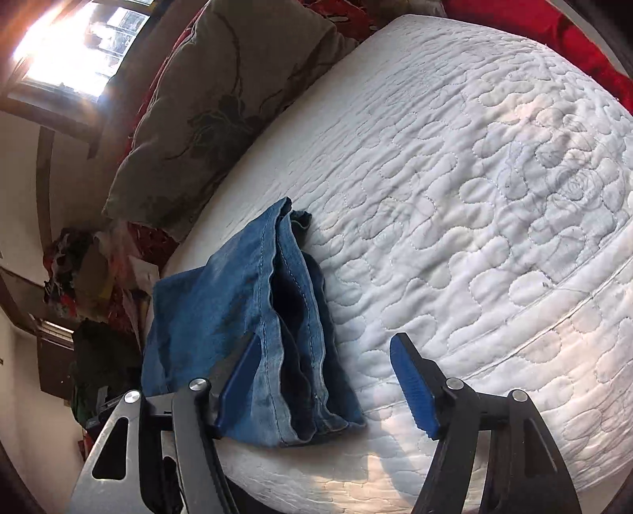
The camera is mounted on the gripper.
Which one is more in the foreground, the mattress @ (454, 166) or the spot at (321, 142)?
mattress @ (454, 166)
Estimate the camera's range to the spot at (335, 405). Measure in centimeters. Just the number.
12.1
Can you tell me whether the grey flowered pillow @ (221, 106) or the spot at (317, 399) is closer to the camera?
spot at (317, 399)
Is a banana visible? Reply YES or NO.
NO
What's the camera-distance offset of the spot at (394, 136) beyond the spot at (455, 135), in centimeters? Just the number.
3.9
